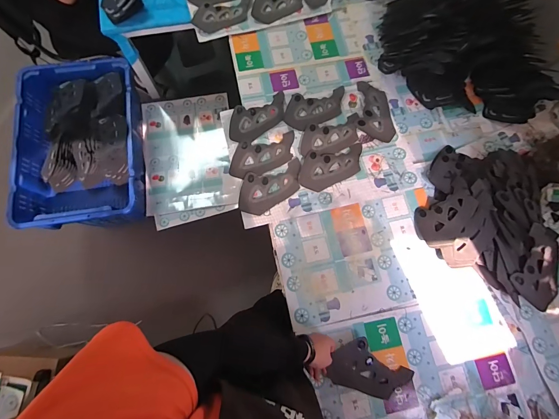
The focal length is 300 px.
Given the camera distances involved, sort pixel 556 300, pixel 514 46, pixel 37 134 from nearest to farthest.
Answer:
pixel 556 300, pixel 514 46, pixel 37 134

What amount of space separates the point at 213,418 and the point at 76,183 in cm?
126.3

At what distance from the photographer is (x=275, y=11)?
106.0 cm

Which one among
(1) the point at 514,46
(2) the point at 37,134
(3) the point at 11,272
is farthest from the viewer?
(3) the point at 11,272

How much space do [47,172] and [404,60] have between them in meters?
1.414

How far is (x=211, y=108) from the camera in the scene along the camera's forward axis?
4.512 ft

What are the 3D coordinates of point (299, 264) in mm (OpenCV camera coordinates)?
(57, 154, 829)

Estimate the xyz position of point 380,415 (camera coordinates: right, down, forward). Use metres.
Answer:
(0.259, 0.528, 0.761)

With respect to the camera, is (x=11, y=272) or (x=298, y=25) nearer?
(x=298, y=25)

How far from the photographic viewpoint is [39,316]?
161.6 cm

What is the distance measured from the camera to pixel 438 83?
97.4 centimetres

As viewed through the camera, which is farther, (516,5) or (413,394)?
(516,5)

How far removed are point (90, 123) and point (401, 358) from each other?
4.479 ft

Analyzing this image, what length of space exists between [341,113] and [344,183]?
24.5 centimetres

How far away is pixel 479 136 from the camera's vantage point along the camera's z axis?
3.192 ft

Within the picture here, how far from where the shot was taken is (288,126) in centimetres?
93.7

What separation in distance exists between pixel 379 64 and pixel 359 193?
474mm

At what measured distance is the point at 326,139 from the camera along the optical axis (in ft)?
3.030

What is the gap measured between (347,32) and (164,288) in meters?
1.762

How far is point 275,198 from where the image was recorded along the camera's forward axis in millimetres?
871

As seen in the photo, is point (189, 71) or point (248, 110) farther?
point (189, 71)

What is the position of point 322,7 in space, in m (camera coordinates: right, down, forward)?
(0.155, -0.724, 1.062)

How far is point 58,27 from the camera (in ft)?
4.415
